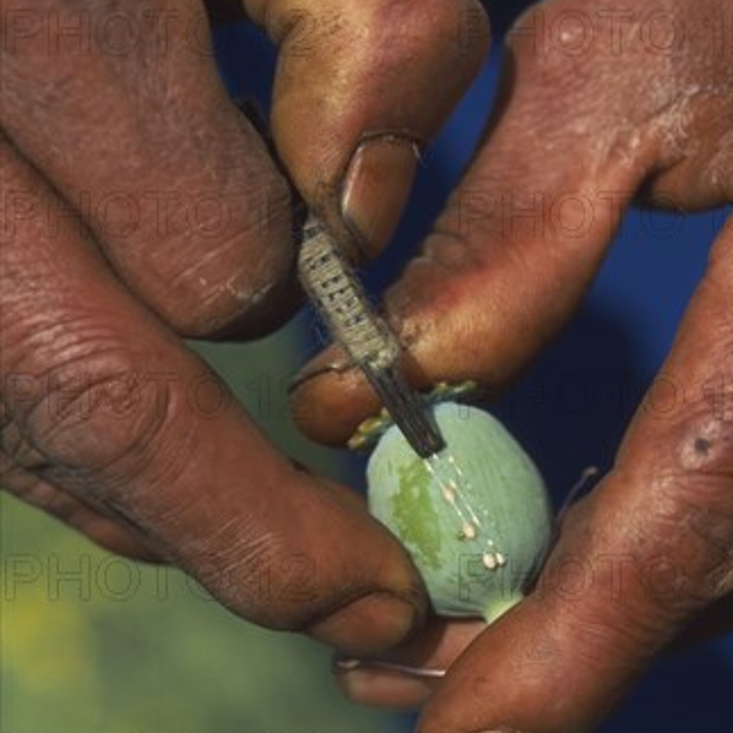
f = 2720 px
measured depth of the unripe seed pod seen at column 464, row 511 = 0.425 metres.
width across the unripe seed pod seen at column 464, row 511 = 0.033 metres.
